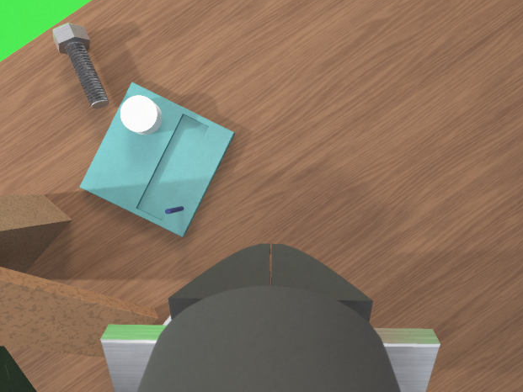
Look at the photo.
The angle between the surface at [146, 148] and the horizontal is 0°.
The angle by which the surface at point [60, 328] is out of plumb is 44°.
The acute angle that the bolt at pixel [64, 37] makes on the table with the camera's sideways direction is 66°.
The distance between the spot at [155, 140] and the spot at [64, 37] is 11cm.
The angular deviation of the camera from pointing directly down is 1°.
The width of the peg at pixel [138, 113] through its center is 3cm.
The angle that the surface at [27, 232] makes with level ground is 90°.
